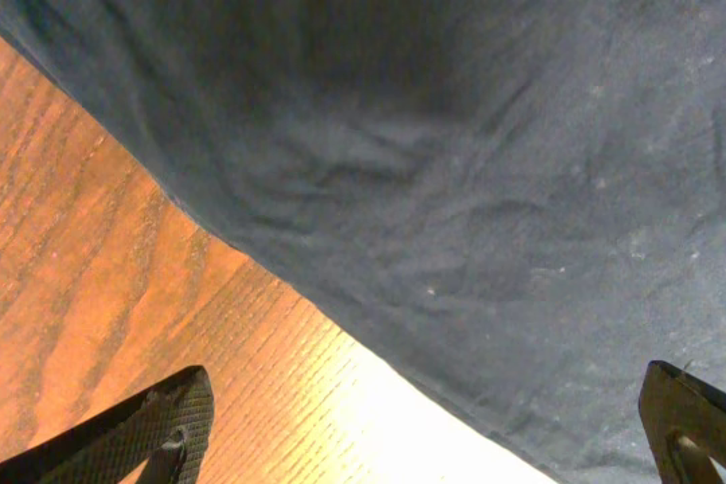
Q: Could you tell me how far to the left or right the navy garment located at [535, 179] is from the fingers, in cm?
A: Best guess: 4.6 centimeters right.
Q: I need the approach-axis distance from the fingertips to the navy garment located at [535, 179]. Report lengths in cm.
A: 10.3 centimeters in the pointing direction.
